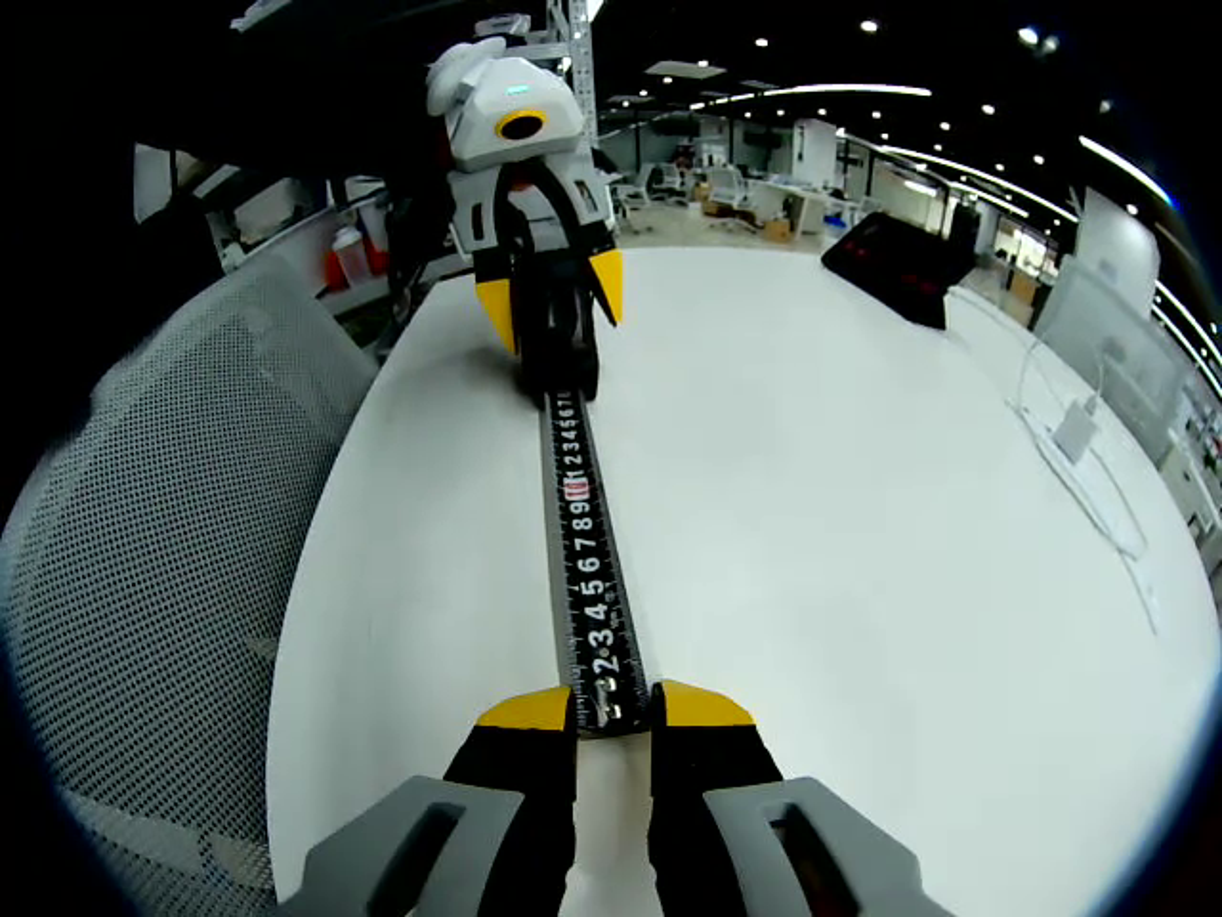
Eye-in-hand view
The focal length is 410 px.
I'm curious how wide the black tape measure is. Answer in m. 0.027m
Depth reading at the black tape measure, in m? 0.118m
